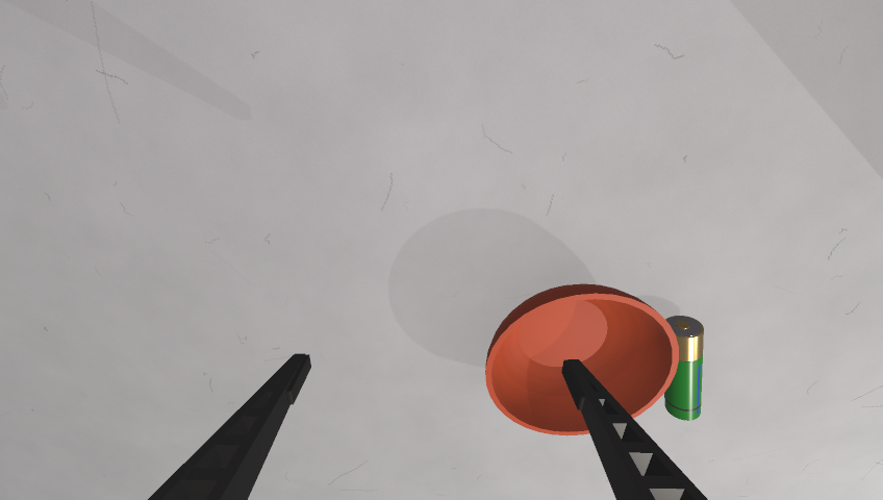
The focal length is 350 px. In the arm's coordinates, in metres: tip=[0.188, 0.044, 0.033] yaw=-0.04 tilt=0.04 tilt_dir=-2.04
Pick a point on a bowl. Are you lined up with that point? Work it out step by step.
Bowl: pixel (588, 336)
Going straight down, the gripper lands at: (442, 255)
Error right in the picture: about 0.085 m
Error up in the picture: about -0.048 m
Picture right, in the arm's axes = (cos(yaw), sin(yaw)) = (cos(-0.04), sin(-0.04)) = (0.999, -0.040)
Picture up, in the arm's axes = (-sin(yaw), cos(yaw)) = (0.040, 0.999)
Move = error right * picture right + error up * picture up = 0.085 * (0.999, -0.040) + (-0.048) * (0.040, 0.999) = (0.083, -0.051) m
New position = tip + move = (0.188, 0.044) + (0.083, -0.051) = (0.271, -0.007) m
Length of the move = sqrt(0.083^2 + (-0.051)^2) = 0.097 m
Lined up (within 0.02 m)? 0.097 >= 0.02, so no
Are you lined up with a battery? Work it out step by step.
Battery: pixel (688, 369)
Going straight down, the gripper lands at: (442, 255)
Error right in the picture: about 0.135 m
Error up in the picture: about -0.056 m
Picture right, in the arm's axes = (cos(yaw), sin(yaw)) = (cos(-0.04), sin(-0.04)) = (0.999, -0.040)
Picture up, in the arm's axes = (-sin(yaw), cos(yaw)) = (0.040, 0.999)
Move = error right * picture right + error up * picture up = 0.135 * (0.999, -0.040) + (-0.056) * (0.040, 0.999) = (0.133, -0.061) m
New position = tip + move = (0.188, 0.044) + (0.133, -0.061) = (0.321, -0.017) m
Length of the move = sqrt(0.133^2 + (-0.061)^2) = 0.146 m
Lined up (within 0.02 m)? 0.146 >= 0.02, so no
